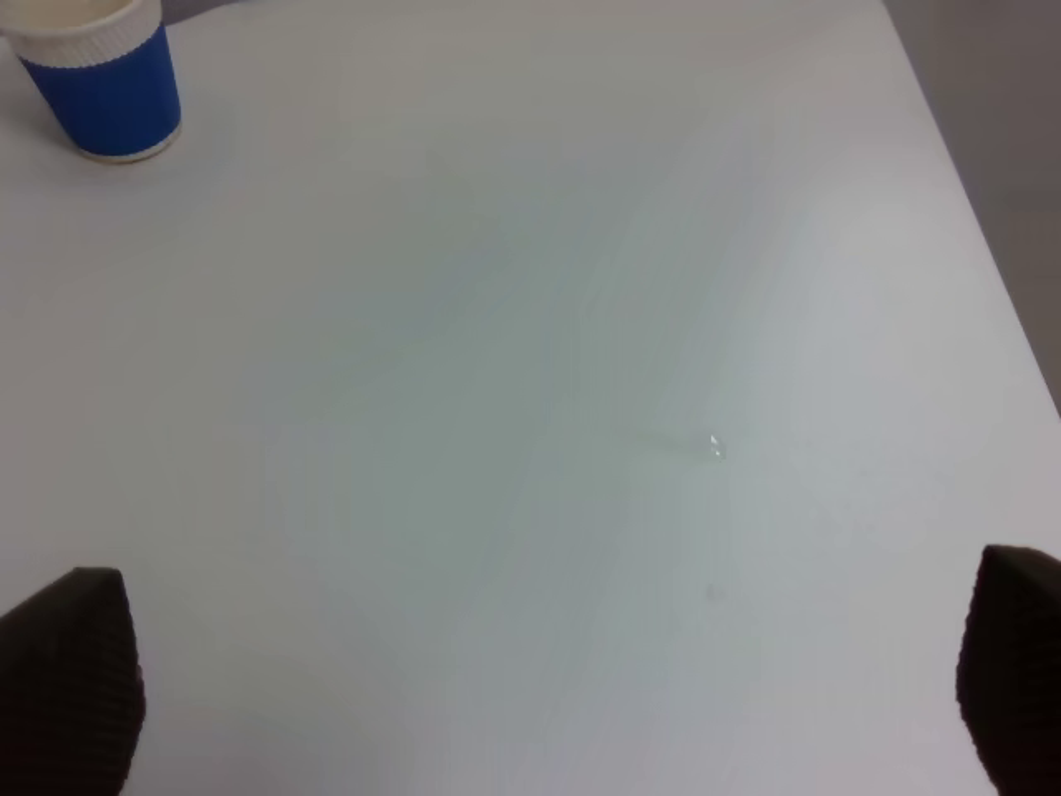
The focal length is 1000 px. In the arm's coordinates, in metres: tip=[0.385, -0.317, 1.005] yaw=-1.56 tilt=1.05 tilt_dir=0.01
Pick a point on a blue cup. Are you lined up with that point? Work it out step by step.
Blue cup: at (101, 75)
Spot straight below the gripper: below the image
Error right in the image ~ -0.199 m
Error up in the image ~ 0.359 m
Image right, in the arm's axes = (cos(yaw), sin(yaw)) = (cos(-1.56), sin(-1.56)) = (0.011, -1.000)
Image up, in the arm's axes = (-sin(yaw), cos(yaw)) = (1.000, 0.011)
Move = error right * image right + error up * image up = -0.199 * (0.011, -1.000) + 0.359 * (1.000, 0.011) = (0.357, 0.203) m
Goal = tip + move = (0.385, -0.317) + (0.357, 0.203) = (0.742, -0.114) m
Length of the move = sqrt(0.357**2 + 0.203**2) = 0.411 m
Lined up (within 0.02 m)? 0.411 >= 0.02, so no
